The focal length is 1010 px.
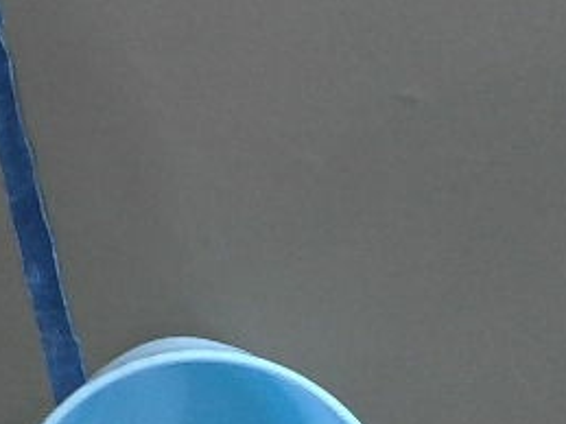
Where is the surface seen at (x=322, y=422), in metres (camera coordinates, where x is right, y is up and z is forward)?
(0.007, -0.041, 0.208)

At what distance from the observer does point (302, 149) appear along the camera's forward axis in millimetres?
275

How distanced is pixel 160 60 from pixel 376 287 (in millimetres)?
84

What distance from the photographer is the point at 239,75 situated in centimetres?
27.2

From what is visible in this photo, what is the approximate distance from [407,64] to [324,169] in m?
0.036

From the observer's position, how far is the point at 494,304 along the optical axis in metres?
0.283

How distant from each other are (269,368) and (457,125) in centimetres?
10.8

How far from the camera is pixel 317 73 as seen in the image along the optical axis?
275mm

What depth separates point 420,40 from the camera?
0.278 metres

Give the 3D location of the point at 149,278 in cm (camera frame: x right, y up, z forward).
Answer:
(-3.6, -1.8, 27.1)

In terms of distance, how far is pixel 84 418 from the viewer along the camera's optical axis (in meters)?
0.196

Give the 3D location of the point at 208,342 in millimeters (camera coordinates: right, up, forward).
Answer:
(-20, -34, 269)

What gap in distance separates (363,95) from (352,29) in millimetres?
18

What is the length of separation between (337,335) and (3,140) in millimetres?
103

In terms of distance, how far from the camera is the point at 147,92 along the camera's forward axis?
0.882 ft

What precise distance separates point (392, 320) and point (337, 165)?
0.143 ft

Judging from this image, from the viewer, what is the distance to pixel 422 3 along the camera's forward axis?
0.278 metres

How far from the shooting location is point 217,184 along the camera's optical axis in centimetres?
27.2
